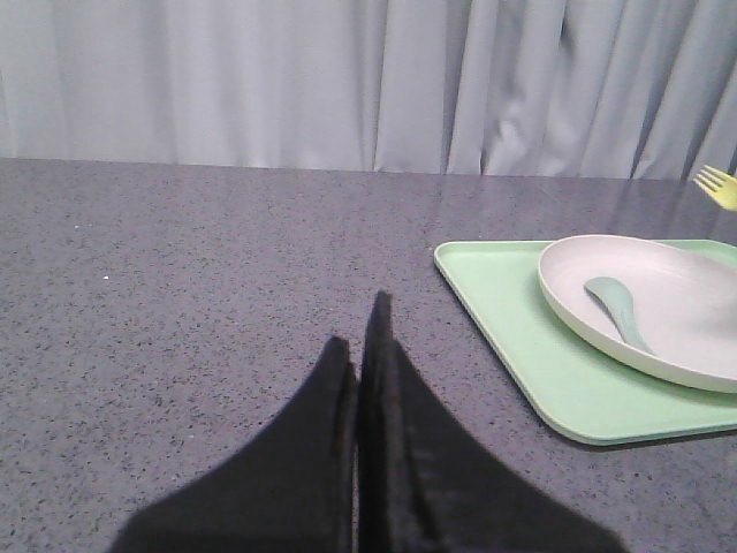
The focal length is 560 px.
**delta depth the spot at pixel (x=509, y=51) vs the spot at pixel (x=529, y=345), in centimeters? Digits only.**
30.9

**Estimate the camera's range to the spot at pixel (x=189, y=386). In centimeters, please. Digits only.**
37.4

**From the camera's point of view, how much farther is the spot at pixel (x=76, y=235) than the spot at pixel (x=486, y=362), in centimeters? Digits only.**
10.1

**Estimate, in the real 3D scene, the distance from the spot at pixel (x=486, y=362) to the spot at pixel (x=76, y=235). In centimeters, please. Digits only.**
39.0

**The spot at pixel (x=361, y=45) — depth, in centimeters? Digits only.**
70.8

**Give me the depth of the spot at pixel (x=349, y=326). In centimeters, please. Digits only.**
45.3

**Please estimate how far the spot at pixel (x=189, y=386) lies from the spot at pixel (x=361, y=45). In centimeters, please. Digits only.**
49.3

